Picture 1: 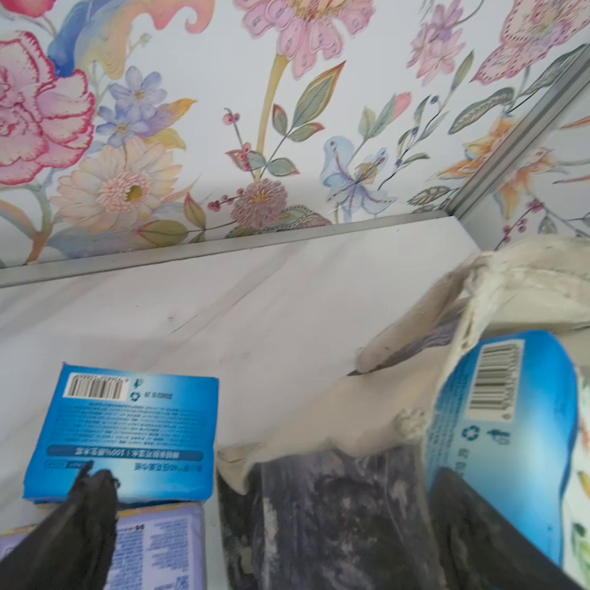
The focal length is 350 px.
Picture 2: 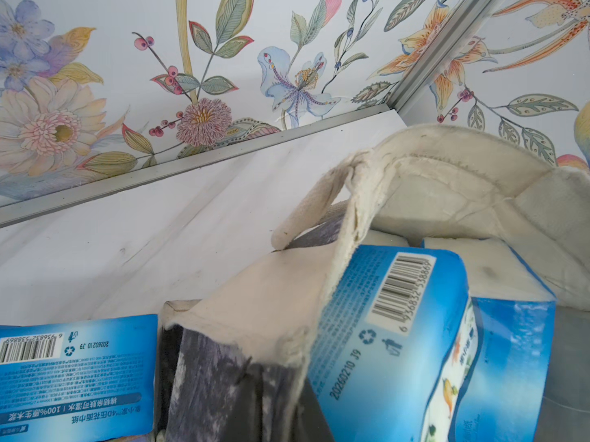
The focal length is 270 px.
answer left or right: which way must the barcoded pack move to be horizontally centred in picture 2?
Right.
